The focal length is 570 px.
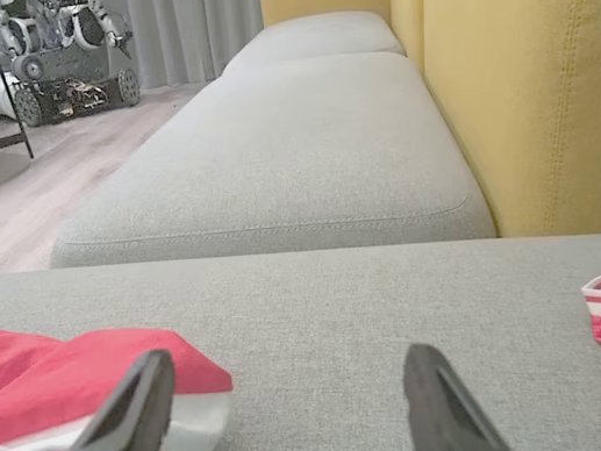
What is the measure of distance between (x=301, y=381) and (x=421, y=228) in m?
0.373

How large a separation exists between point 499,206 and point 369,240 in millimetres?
170

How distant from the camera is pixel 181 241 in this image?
0.684m

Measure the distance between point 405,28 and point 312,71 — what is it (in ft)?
2.155

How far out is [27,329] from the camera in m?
0.421

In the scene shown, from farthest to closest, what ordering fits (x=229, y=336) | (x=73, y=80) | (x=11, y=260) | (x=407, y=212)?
(x=73, y=80), (x=11, y=260), (x=407, y=212), (x=229, y=336)

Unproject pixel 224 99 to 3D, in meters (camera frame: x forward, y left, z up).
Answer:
(1.201, 0.154, 0.249)

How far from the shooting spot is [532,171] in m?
0.615

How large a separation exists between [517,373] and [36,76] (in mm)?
3476

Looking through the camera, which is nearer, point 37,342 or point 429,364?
point 429,364

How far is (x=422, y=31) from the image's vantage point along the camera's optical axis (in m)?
1.607

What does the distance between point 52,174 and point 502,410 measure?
2.300 meters

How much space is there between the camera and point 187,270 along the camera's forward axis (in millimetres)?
501

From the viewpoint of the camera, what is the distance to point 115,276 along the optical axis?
0.511m

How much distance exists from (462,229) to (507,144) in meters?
0.104

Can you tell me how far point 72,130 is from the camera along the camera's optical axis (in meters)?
3.052

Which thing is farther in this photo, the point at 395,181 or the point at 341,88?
the point at 341,88

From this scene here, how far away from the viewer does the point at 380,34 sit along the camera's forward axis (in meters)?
2.048

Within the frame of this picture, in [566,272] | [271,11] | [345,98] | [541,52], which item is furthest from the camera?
[271,11]

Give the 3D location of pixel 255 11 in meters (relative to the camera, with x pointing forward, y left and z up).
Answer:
(3.776, 0.287, 1.308)

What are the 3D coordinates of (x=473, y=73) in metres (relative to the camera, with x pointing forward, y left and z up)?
(0.850, -0.241, 0.208)

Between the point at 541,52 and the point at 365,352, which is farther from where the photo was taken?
the point at 541,52

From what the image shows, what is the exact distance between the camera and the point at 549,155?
58.9 cm
